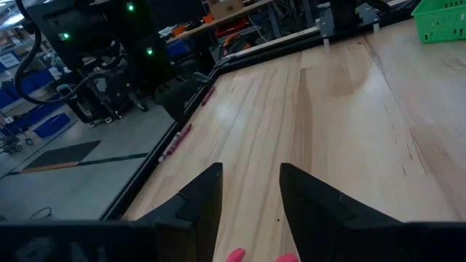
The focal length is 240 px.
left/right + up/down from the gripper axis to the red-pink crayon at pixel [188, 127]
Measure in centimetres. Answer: 10.9 cm to the left / 10.4 cm down.
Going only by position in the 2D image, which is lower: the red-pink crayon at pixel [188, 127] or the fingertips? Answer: The fingertips.
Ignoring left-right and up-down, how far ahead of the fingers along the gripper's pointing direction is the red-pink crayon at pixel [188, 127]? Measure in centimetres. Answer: 37.6 cm.
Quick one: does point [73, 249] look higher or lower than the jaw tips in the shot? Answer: Lower.
